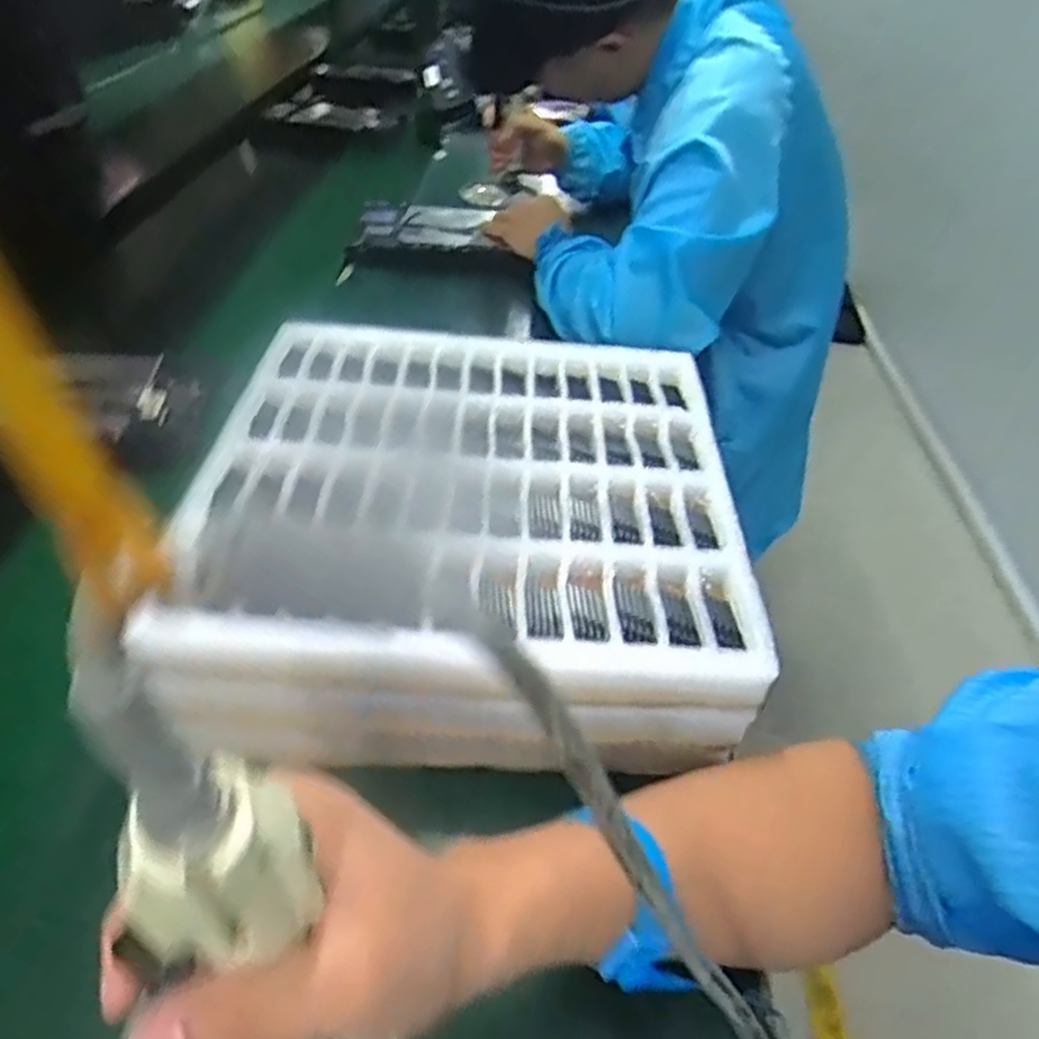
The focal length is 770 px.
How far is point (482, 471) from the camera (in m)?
0.496
